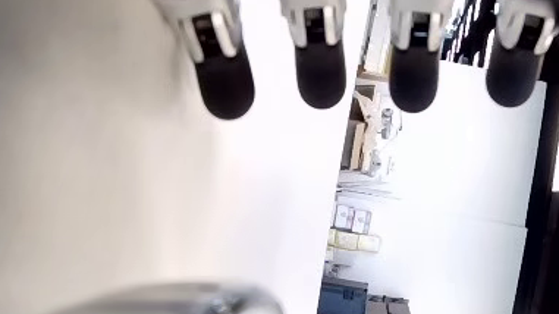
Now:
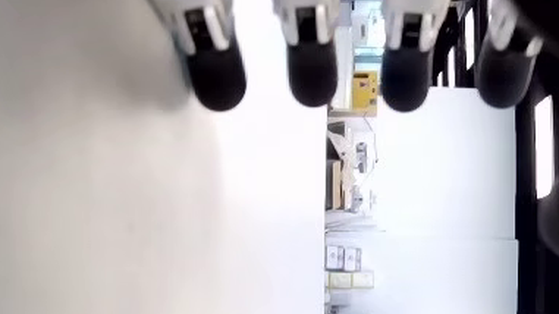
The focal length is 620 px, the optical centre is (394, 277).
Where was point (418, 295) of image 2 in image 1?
[421, 267]
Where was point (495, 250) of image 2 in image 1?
[500, 235]
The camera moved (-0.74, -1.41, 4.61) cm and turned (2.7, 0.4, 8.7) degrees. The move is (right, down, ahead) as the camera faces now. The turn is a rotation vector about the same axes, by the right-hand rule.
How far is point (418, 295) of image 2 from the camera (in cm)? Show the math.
Match in image 1: (421, 267)
Lens distortion: small
Without the rotation = (421, 267) rotated by (-2.7, -0.4, -8.7) degrees = (417, 292)
Parallax in y = 292 - 295 = -3 px, too small to triangulate
Depth by eye ≈ 425.2 cm
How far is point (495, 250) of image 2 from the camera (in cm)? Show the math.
Match in image 1: (500, 235)
Lens distortion: small
Without the rotation = (500, 235) rotated by (-2.7, -0.4, -8.7) degrees = (490, 249)
Parallax in x = 490 - 495 = -5 px, too small to triangulate
Depth by eye ≈ 419.4 cm
